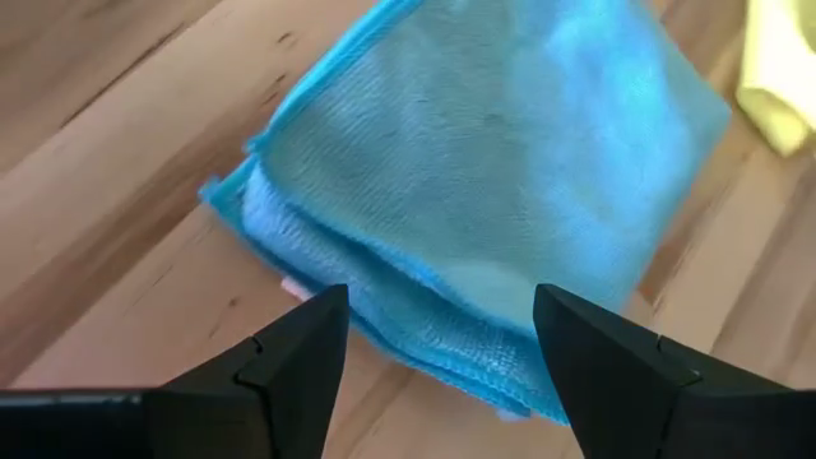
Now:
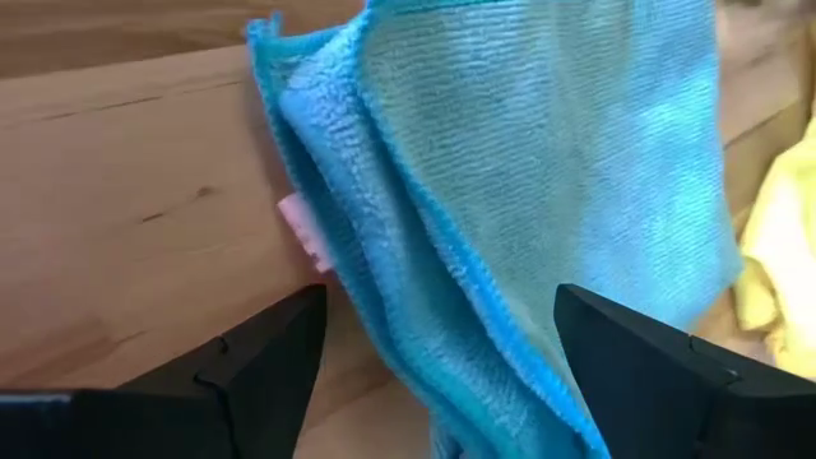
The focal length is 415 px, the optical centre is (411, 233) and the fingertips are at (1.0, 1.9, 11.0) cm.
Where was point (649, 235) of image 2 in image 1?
[603, 142]
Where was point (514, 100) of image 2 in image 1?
[407, 123]
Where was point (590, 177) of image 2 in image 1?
[518, 129]
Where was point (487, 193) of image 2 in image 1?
[422, 201]
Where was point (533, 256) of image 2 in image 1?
[491, 223]
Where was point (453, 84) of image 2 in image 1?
[352, 145]
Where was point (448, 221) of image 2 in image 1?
[389, 249]
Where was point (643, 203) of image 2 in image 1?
[584, 119]
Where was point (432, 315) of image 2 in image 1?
[417, 312]
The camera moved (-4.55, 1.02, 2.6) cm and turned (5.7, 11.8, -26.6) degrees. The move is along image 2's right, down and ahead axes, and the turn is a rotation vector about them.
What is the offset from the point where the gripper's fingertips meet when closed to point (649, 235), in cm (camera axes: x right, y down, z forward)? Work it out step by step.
In image 1: (603, 142)
Lens distortion: small
Without the rotation = (603, 142) rotated by (-5.7, -11.8, 26.6) degrees = (518, 257)
Disparity in x = 518 - 649 = -131 px
Pixels from centre = 518 - 411 = 107 px
Depth = (focal length · move right - pixels from centre · move ahead) / disparity = (415 · (-4.55) - 107 · 2.6) / (-131) = (-1888.25 - 278.2) / (-131) = -2166.45 / (-131) = 16.5 cm
Right of the camera = (x - centre x) · depth / focal length = (649 - 411) · 16.5 / 415 = 9.5 cm
Down from the camera = (y - centre y) · depth / focal length = (235 - 233) · 16.5 / 415 = 0.1 cm
Offset = (right, down, depth) - fingertips = (9.5, 0.1, 16.5) - (1.0, 1.9, 11.0) = (8.5, -1.8, 5.5) cm
Between the fingers? no
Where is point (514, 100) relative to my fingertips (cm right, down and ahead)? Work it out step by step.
In image 1: (407, 123)
Lens distortion: small
Without the rotation = (407, 123) rotated by (-5.7, -11.8, 26.6) degrees = (365, 154)
Disparity in x = 365 - 514 = -149 px
Pixels from centre = 365 - 411 = -46 px
Depth = (focal length · move right - pixels from centre · move ahead) / disparity = (415 · (-4.55) - (-46) · 2.6) / (-149) = (-1888.25 - (-119.6)) / (-149) = -1768.65 / (-149) = 11.9 cm
Right of the camera = (x - centre x) · depth / focal length = (514 - 411) · 11.9 / 415 = 3.0 cm
Down from the camera = (y - centre y) · depth / focal length = (100 - 233) · 11.9 / 415 = -3.8 cm
Offset = (right, down, depth) - fingertips = (3.0, -3.8, 11.9) - (1.0, 1.9, 11.0) = (2.0, -5.7, 0.9) cm
Between the fingers? no
